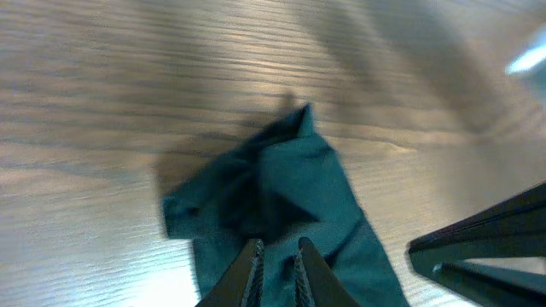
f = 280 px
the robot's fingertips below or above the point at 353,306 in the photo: above
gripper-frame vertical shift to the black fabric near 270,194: 2 in down
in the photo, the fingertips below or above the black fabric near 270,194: below
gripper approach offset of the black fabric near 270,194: 4 in
